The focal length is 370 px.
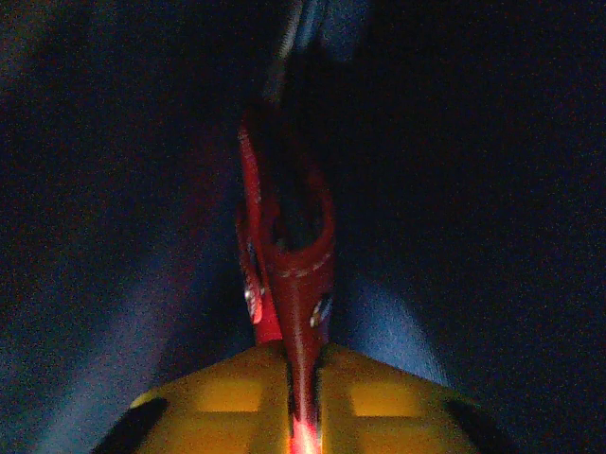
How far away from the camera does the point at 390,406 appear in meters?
0.070

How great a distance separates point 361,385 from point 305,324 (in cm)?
1.6

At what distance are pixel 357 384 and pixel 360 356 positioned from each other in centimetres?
1.0

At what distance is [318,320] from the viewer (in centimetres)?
7.5

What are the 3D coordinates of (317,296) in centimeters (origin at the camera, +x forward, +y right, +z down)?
(7.1, 0.3, 1.3)

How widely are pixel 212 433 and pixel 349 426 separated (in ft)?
0.071

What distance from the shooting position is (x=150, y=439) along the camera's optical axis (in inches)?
2.10

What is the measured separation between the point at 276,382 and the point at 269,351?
0.042 feet

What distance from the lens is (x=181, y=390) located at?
6.7cm

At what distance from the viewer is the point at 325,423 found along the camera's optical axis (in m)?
0.058

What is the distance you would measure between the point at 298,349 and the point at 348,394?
0.013m

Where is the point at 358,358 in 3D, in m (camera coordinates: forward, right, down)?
(0.079, 0.012, 0.028)

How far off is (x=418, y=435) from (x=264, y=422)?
0.079 feet

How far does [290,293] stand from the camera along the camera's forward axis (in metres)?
0.068

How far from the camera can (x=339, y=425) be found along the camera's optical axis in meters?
0.057

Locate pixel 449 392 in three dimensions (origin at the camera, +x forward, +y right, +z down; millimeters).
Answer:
(67, 27, 30)

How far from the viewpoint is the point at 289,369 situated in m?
0.077

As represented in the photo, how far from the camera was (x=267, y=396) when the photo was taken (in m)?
0.068
